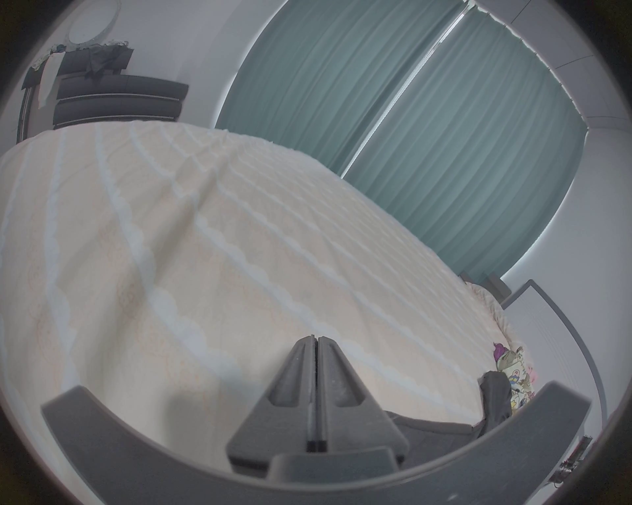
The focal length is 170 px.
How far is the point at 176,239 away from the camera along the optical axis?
0.12 meters

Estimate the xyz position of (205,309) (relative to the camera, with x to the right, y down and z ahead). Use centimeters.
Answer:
(-7.8, 4.0, 10.4)

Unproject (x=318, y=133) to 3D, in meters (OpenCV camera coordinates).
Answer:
(0.025, -1.028, 1.298)

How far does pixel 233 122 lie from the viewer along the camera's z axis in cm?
147.7

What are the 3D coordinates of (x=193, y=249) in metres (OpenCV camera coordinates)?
(-0.108, -0.003, 0.131)

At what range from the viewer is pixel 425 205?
48.13 inches

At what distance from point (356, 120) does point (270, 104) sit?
0.86 metres

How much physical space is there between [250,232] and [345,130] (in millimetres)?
1465

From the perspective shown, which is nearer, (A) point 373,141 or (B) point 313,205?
(B) point 313,205

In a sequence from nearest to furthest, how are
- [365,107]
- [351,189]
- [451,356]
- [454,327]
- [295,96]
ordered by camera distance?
1. [451,356]
2. [454,327]
3. [351,189]
4. [365,107]
5. [295,96]

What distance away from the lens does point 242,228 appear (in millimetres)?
189

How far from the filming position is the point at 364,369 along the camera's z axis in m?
0.14

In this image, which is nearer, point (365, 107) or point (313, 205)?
point (313, 205)

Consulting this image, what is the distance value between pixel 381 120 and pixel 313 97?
2.072 ft

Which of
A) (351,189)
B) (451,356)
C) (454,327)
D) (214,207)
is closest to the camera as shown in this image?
(214,207)

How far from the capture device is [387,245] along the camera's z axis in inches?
18.42

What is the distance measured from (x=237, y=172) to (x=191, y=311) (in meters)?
0.29

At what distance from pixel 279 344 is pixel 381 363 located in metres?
0.11

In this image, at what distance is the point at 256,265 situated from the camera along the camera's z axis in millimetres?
161

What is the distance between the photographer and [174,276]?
10.5cm

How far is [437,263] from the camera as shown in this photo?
79.2 cm

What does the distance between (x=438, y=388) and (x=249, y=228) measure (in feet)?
1.05

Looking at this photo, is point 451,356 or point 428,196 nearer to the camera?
point 451,356
